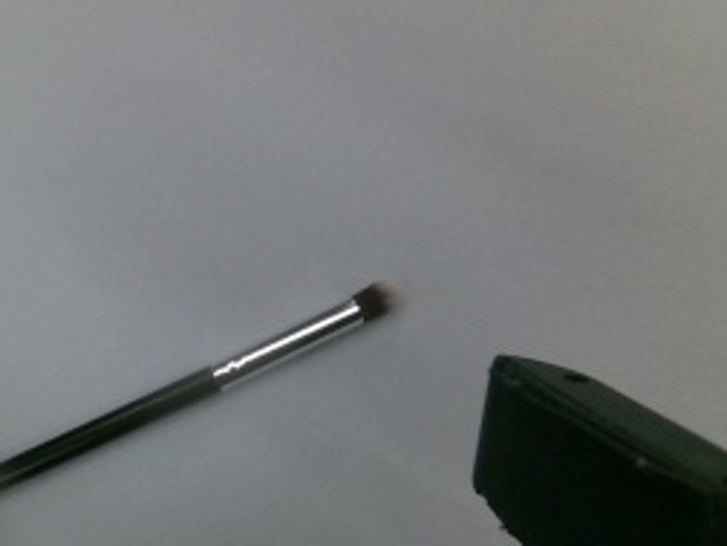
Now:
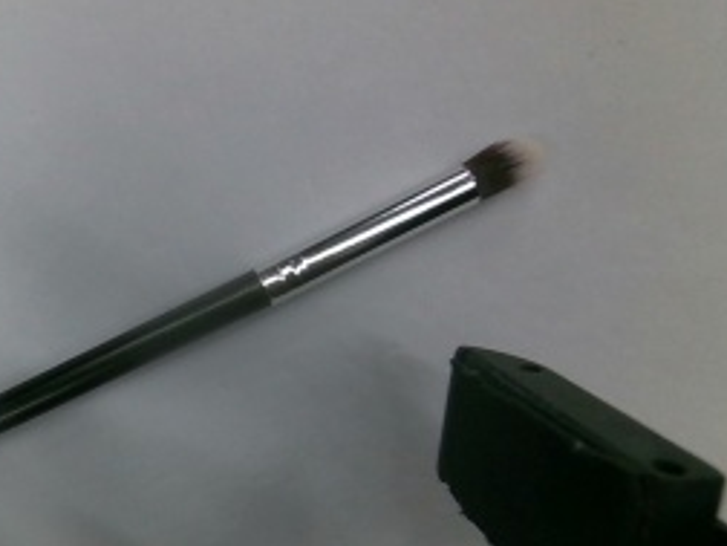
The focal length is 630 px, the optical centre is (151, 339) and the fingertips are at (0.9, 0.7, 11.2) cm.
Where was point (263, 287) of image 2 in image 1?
[214, 377]
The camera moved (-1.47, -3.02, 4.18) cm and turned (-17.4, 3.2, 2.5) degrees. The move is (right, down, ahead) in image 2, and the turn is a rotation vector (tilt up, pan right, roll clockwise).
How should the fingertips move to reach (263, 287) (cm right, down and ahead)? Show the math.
Match in image 1: (214, 377)
Lens distortion: small
Without the rotation = (214, 377) rotated by (17.4, -3.2, -2.5) degrees = (177, 181)
Shift in y = 181 - 287 = -106 px
Pixels from centre = 181 - 339 = -158 px
Depth = (focal length · move down - pixels from centre · move ahead) / shift = (630 · (-3.02) - (-158) · 4.18) / (-106) = (-1902.6 - (-660.44)) / (-106) = -1242.16 / (-106) = 11.7 cm
Right of the camera = (x - centre x) · depth / focal length = (263 - 151) · 11.7 / 630 = 2.1 cm
Down from the camera = (y - centre y) · depth / focal length = (287 - 339) · 11.7 / 630 = -1.0 cm
From the fingertips = (right, down, depth) - fingertips = (2.1, -1.0, 11.7) - (0.9, 0.7, 11.2) = (1.2, -1.7, 0.5) cm
Would the fingertips close on that exact spot? maybe
